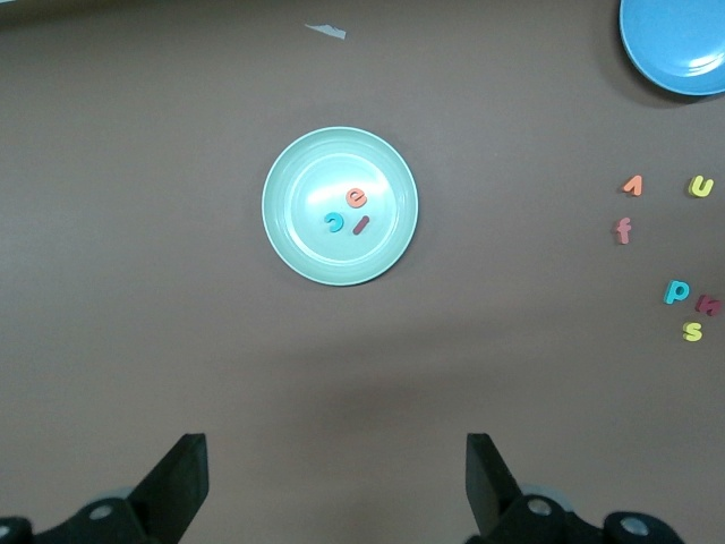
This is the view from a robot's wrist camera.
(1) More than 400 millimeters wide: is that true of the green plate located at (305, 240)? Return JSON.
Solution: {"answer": false}
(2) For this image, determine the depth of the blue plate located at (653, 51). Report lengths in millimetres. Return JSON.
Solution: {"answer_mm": 535}
